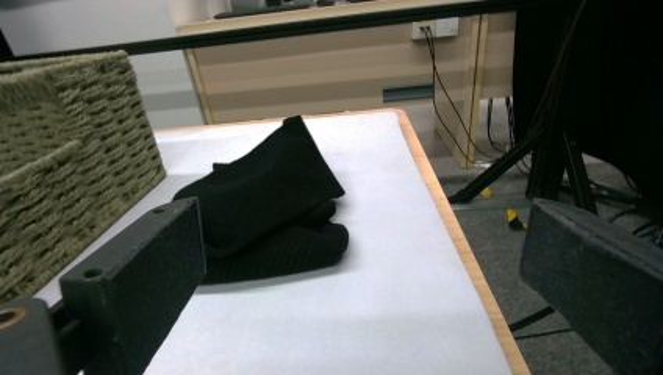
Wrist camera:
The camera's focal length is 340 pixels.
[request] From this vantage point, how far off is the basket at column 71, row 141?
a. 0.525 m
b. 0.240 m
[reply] b. 0.240 m
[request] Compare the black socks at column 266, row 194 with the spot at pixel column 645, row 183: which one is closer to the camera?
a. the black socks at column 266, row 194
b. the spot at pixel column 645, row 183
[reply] a. the black socks at column 266, row 194
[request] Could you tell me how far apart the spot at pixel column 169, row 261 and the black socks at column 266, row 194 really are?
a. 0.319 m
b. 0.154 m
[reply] b. 0.154 m
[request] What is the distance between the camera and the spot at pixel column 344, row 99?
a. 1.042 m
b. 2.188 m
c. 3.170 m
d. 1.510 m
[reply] d. 1.510 m
